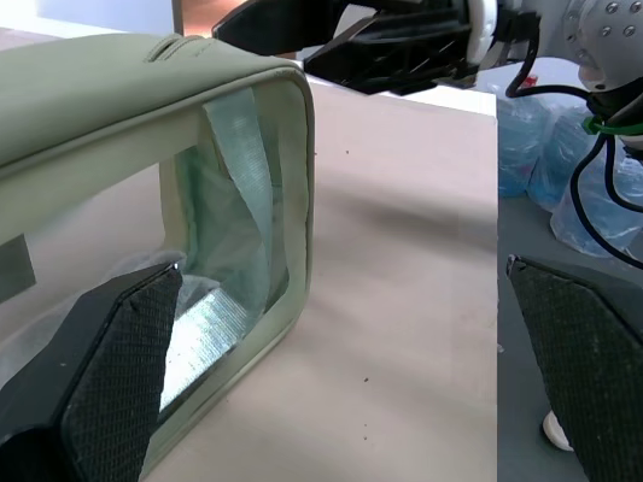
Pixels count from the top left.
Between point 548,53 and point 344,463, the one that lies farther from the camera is point 548,53.
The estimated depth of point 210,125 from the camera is 16.7 cm.
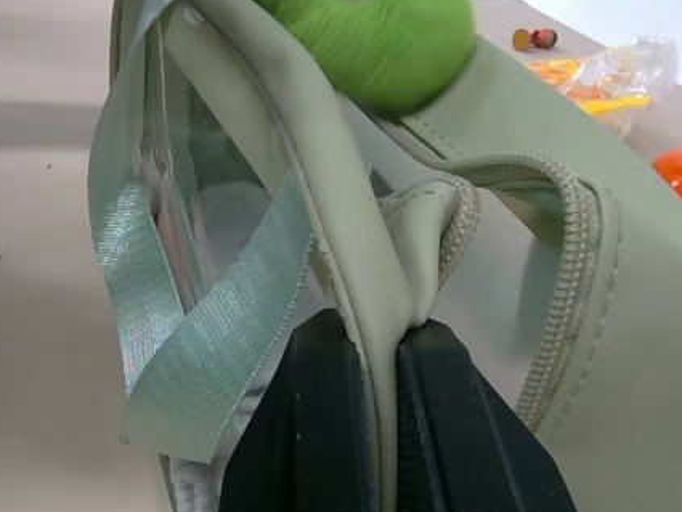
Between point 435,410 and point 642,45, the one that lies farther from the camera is point 642,45.
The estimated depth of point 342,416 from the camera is 6.7 cm.
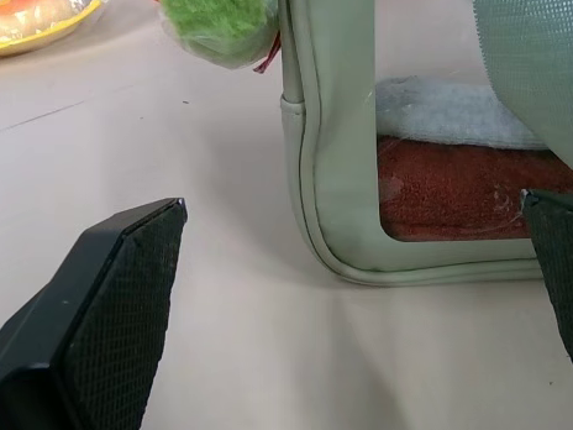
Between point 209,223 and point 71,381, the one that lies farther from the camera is point 209,223.
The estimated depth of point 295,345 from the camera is 16.6 cm.
